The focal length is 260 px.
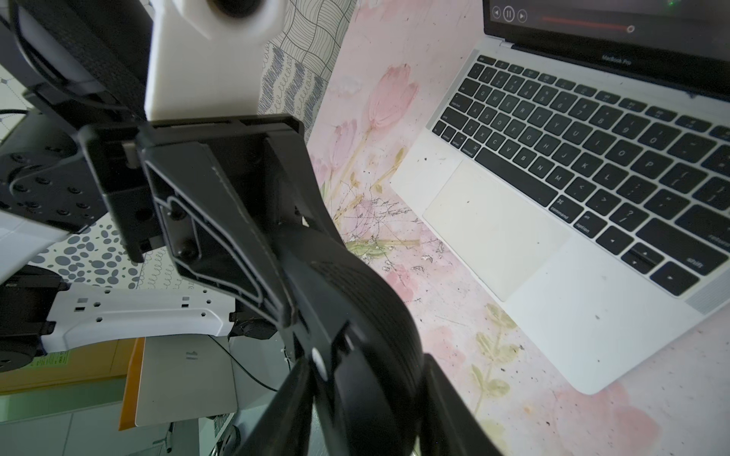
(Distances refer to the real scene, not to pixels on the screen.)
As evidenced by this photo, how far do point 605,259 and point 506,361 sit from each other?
12.3 cm

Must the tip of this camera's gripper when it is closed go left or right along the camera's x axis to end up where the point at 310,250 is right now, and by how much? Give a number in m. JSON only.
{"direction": "left", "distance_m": 0.019}

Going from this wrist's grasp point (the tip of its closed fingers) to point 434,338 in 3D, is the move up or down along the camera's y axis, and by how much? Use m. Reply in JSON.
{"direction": "down", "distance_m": 0.081}

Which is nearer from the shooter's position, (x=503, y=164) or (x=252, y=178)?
(x=252, y=178)

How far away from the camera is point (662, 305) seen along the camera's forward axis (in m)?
0.18

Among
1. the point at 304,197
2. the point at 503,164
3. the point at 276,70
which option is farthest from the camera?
the point at 276,70

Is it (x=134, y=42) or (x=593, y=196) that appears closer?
(x=134, y=42)

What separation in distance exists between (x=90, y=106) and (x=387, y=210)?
32.9 cm

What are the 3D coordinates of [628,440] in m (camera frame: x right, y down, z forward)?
(0.195, 0.148, 0.186)

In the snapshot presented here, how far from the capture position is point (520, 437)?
0.23m

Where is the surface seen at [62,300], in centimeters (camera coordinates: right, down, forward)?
(-35.6, 8.6, 30.3)

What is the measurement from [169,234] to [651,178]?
1.045 ft

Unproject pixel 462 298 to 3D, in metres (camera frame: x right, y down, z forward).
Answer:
(0.116, 0.081, 0.293)

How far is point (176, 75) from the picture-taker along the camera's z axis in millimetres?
104

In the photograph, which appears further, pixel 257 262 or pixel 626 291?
pixel 626 291

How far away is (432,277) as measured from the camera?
32.6 centimetres

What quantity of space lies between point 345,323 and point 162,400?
0.77 meters

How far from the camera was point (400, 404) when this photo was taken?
0.07 m

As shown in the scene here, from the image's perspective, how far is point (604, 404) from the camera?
0.648 ft

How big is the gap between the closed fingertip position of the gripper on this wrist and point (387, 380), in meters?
0.03

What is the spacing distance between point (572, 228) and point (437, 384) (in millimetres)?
223

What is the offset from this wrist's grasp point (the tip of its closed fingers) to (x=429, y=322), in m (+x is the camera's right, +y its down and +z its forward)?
(0.084, 0.065, 0.224)

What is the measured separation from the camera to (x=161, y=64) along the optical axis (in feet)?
0.32

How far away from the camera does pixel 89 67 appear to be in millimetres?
132

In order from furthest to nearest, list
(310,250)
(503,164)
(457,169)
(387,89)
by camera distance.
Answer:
(387,89) > (457,169) > (503,164) > (310,250)

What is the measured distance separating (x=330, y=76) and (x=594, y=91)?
585 millimetres

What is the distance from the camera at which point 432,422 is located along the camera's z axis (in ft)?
0.24
